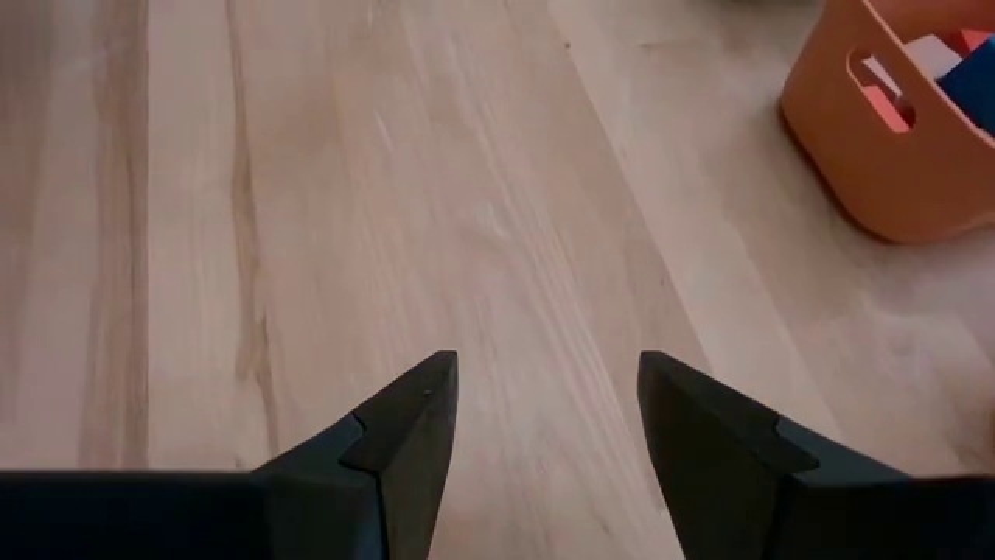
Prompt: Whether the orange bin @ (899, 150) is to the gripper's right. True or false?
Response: true

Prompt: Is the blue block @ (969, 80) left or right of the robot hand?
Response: right

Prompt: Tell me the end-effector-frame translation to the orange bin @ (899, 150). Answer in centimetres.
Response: right 17.3 cm, up 3.2 cm, forward 14.1 cm

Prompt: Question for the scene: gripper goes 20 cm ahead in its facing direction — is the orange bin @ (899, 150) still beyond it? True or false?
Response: false

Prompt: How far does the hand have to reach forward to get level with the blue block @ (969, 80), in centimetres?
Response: ~18.7 cm

